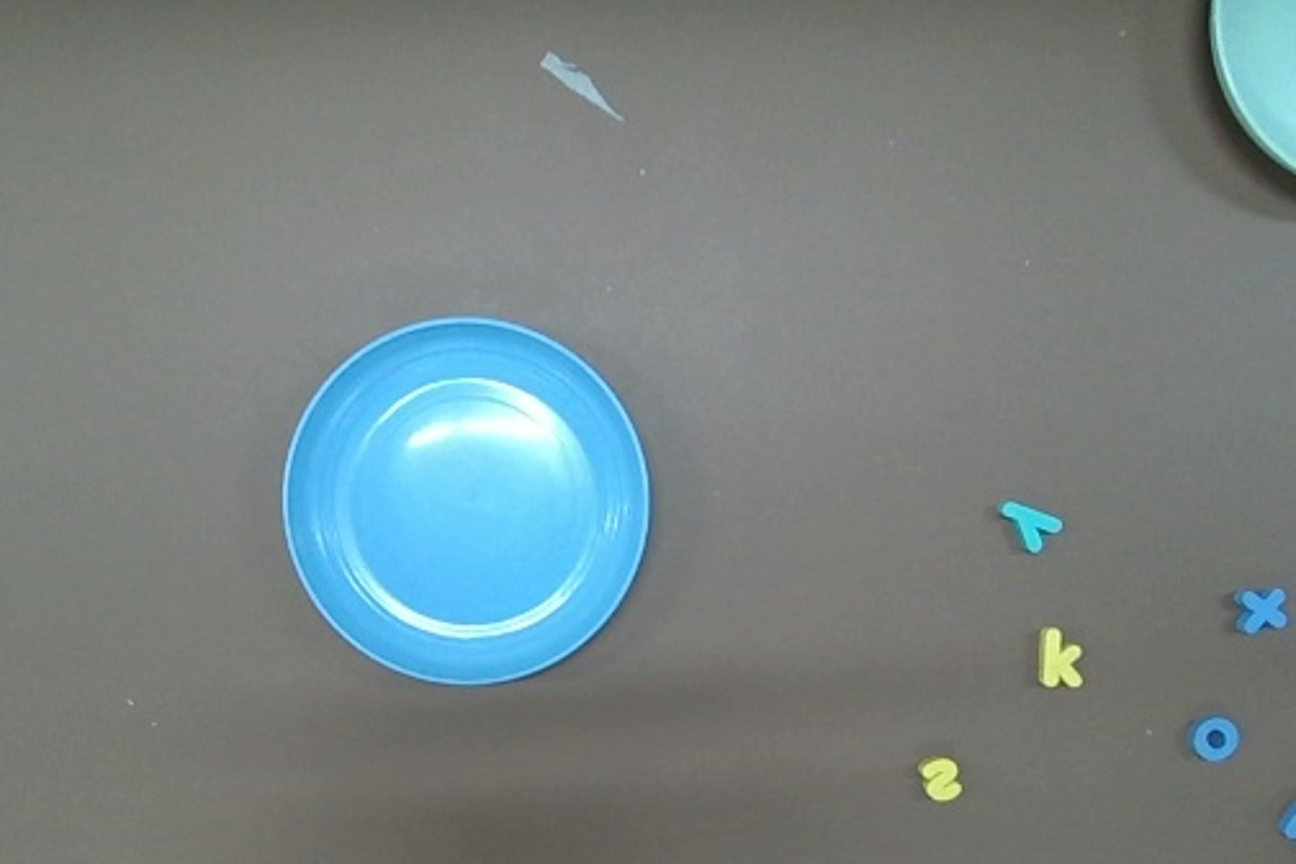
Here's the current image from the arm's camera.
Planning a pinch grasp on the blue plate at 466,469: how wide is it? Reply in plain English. Close to 19.8 centimetres.
